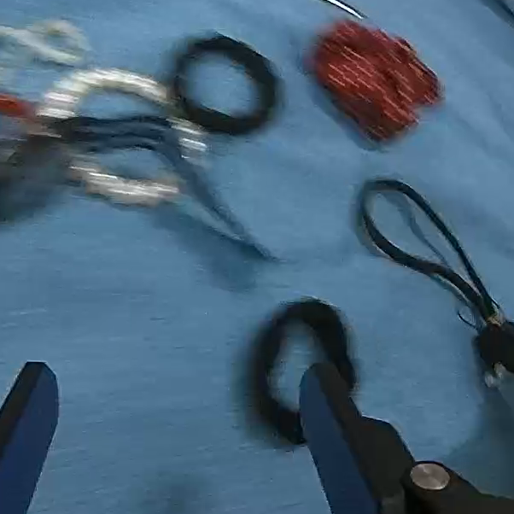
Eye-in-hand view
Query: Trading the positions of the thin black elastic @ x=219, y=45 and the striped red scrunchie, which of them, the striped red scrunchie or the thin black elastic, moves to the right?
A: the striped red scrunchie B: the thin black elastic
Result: B
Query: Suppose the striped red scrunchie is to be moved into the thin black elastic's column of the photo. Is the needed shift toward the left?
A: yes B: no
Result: A
